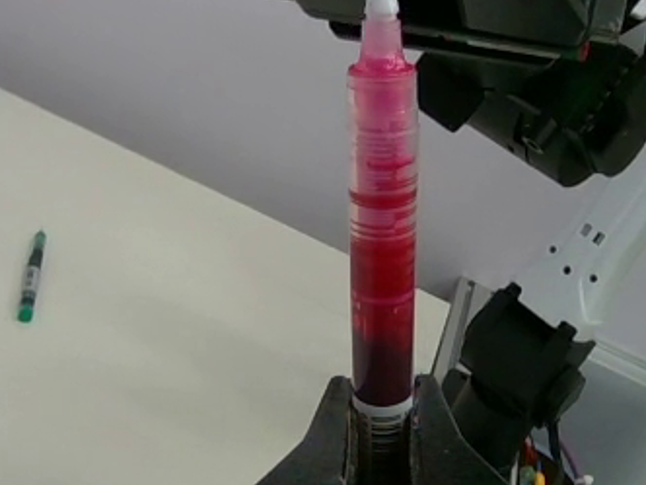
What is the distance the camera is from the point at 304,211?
0.903m

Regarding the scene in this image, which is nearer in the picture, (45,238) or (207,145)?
(45,238)

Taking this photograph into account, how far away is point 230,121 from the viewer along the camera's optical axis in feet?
2.907

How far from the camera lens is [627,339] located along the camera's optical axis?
2.768 ft

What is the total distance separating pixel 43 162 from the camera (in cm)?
76.6

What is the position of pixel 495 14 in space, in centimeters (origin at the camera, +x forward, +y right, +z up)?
(13.3, 3.0, 3.9)

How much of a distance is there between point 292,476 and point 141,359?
49.5 cm

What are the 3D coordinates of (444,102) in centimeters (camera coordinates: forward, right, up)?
(28.3, 4.5, 5.1)

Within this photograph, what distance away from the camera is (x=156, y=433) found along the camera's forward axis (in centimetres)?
51.1

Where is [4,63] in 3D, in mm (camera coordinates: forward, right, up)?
(938, -368, 207)

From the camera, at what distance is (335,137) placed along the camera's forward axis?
85.9 centimetres

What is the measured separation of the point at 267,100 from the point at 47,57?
0.869 ft

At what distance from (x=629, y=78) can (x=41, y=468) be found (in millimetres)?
384

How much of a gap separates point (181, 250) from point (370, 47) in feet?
2.091

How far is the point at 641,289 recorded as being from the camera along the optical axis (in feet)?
2.679

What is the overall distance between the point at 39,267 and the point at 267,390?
0.672ft

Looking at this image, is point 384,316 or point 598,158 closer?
point 384,316

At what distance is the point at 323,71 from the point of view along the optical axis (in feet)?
2.741

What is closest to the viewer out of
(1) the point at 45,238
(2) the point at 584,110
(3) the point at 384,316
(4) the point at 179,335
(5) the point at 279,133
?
(3) the point at 384,316

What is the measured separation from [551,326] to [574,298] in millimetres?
24

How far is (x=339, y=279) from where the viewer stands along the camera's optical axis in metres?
0.775

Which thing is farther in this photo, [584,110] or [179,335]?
[179,335]

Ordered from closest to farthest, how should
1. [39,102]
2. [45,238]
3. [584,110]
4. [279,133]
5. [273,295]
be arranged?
[584,110], [45,238], [273,295], [279,133], [39,102]
